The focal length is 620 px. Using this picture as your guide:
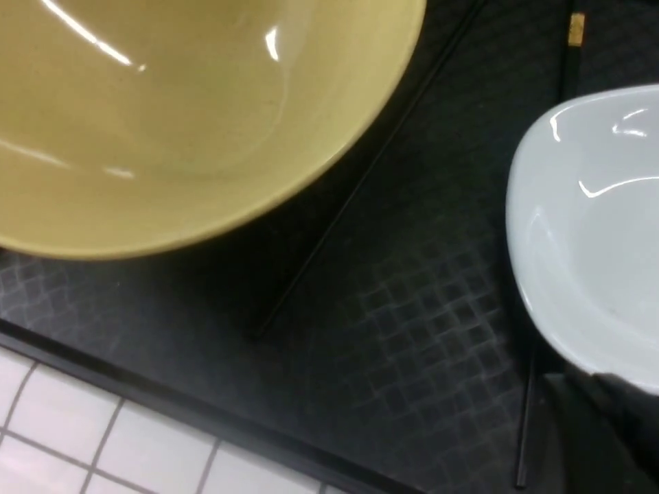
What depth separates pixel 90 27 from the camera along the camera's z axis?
32.6 cm

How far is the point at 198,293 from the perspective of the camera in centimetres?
28.7

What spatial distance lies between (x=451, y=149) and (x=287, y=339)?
0.118 m

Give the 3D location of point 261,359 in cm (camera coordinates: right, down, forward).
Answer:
(-2.9, 4.8, 26.8)

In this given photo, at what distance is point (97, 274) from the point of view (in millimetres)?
301

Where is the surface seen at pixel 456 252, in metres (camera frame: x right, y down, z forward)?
(0.056, 0.002, 0.273)

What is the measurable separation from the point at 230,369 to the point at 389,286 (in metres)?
0.077

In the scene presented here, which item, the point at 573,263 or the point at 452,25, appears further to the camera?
the point at 452,25

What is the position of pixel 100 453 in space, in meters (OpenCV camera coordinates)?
(-0.096, 0.087, 0.263)

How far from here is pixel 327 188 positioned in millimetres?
298

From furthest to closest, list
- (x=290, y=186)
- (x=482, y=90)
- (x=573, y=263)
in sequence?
1. (x=482, y=90)
2. (x=573, y=263)
3. (x=290, y=186)

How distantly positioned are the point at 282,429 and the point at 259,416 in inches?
0.45

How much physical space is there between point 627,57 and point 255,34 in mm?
185

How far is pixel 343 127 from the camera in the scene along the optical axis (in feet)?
0.733

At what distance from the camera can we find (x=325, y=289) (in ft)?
0.906

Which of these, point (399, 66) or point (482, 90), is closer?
point (399, 66)

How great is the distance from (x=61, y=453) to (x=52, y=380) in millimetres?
33

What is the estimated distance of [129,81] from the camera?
32.8 cm

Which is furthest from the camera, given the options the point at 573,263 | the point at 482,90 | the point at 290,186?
the point at 482,90

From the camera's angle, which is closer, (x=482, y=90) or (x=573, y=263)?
(x=573, y=263)

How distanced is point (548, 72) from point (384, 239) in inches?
4.65

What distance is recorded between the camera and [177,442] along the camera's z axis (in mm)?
260

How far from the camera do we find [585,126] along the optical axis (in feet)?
0.836
